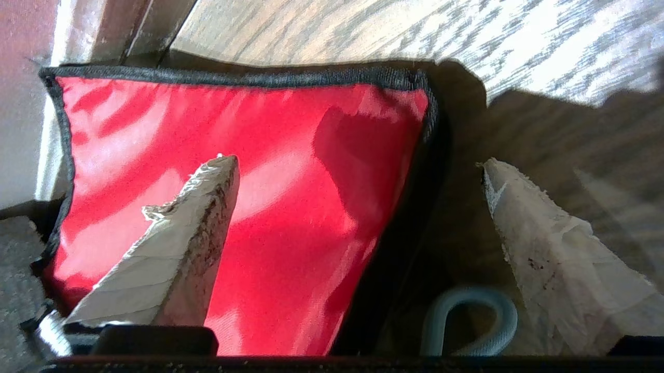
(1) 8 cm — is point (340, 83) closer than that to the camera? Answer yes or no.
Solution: No
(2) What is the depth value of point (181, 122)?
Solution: That's 22.1 cm.
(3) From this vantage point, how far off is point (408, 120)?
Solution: Maybe 15.3 cm.
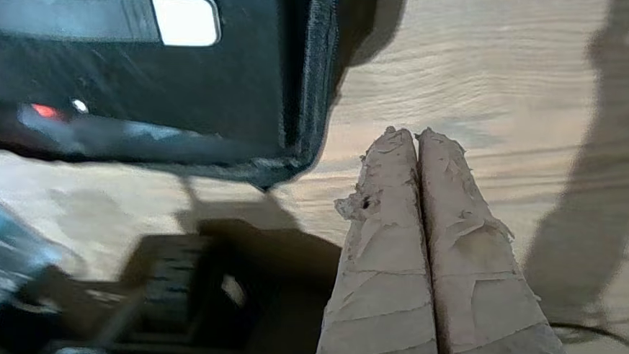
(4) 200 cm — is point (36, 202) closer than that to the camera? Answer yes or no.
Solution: Yes
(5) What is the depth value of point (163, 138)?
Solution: That's 30.1 cm.
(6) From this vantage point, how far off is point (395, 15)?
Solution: Maybe 37.5 cm.
